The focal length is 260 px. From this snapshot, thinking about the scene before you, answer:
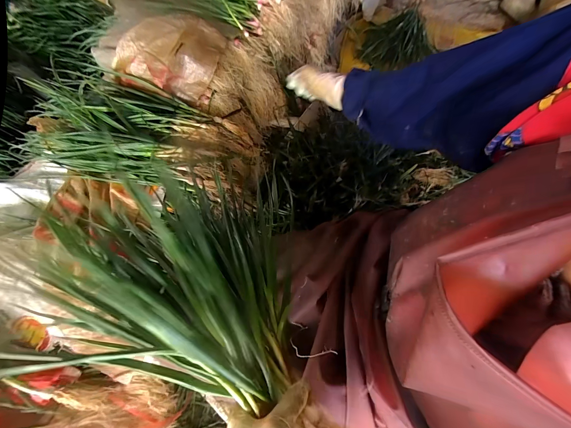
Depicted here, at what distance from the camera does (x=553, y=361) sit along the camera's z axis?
0.130m

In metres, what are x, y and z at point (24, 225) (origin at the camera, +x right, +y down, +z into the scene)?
(-0.578, 0.026, 0.580)

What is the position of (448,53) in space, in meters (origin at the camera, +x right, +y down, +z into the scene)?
(0.187, -0.185, 0.301)

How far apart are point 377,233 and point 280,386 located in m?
0.265

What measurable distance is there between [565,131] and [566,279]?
10.6 cm

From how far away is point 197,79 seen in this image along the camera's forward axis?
66.2cm

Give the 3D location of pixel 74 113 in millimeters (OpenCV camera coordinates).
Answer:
(-493, -235, 611)

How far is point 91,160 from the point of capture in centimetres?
60.4

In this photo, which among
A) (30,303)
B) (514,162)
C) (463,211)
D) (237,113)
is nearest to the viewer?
(514,162)

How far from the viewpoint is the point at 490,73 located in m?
0.264

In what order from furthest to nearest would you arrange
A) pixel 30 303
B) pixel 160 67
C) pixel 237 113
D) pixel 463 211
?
pixel 237 113 > pixel 160 67 > pixel 30 303 > pixel 463 211

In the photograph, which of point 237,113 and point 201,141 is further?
point 237,113

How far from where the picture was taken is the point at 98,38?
79.4 cm

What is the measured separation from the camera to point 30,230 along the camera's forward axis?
22.27 inches

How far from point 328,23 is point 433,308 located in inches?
41.47

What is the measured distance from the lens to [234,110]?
28.15 inches

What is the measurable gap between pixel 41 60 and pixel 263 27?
965mm

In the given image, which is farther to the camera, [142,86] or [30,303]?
[142,86]

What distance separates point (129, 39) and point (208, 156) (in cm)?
33.3

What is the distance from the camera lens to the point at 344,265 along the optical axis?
45.7 centimetres

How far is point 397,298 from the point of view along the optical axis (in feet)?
0.917

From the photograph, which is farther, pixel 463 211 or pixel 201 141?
pixel 201 141

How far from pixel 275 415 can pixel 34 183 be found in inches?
29.16
